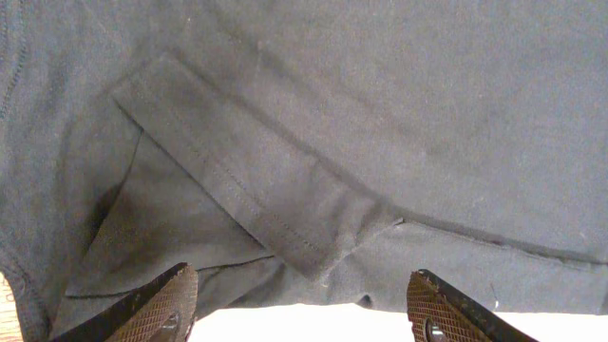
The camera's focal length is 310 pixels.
| the garment at [311, 146] ahead of fingertips along the gripper's axis | 12 cm. |
